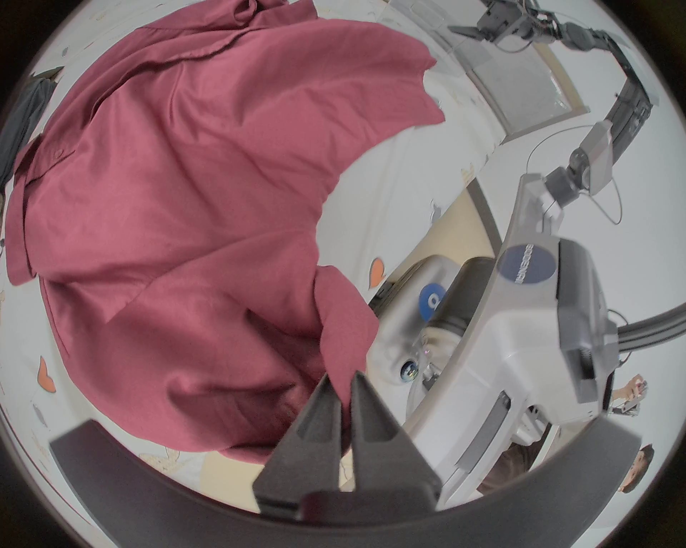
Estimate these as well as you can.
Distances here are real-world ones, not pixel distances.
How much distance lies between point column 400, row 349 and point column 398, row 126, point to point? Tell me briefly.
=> About 15.3 in apart.
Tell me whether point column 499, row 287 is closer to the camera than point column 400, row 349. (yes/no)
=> Yes
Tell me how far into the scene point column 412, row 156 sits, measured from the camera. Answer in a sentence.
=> It's about 8.8 in away.
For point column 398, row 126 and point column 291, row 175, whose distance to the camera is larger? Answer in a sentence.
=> Point column 398, row 126 sits farther back.
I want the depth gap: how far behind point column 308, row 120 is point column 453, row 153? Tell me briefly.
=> About 5.1 in.
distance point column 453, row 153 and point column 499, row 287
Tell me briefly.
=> Approximately 10.5 in.
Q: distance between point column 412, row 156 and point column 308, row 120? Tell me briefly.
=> Straight line: 6.0 in.
